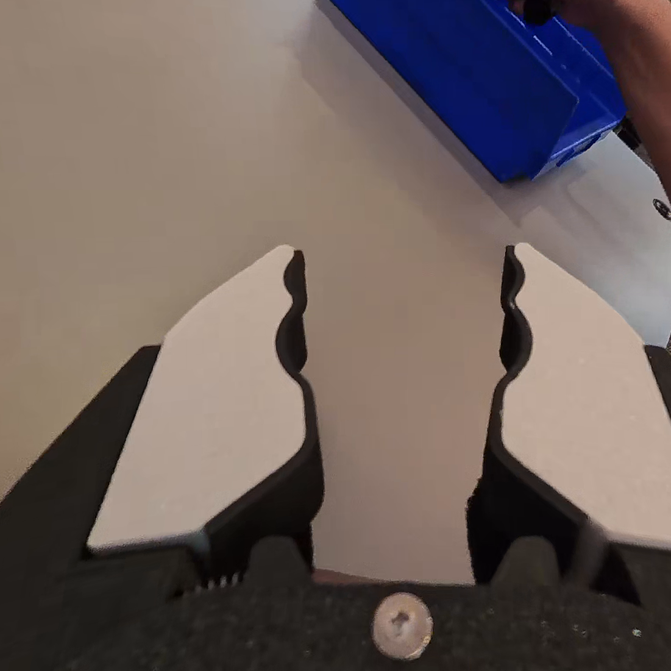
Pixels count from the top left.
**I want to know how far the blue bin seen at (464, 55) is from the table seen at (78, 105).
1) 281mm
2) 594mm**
1

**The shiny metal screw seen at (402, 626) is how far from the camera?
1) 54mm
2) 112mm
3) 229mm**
1

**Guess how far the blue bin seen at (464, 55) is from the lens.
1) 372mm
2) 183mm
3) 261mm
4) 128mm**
1

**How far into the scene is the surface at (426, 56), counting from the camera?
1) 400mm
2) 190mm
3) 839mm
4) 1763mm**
1

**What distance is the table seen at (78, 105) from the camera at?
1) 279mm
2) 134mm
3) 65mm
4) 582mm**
1

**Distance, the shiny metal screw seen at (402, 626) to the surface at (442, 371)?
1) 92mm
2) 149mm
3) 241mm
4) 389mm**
3

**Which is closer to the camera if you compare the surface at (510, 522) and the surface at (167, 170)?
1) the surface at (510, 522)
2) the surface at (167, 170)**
1

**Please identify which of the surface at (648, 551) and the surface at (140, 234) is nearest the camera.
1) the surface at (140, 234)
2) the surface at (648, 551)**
2

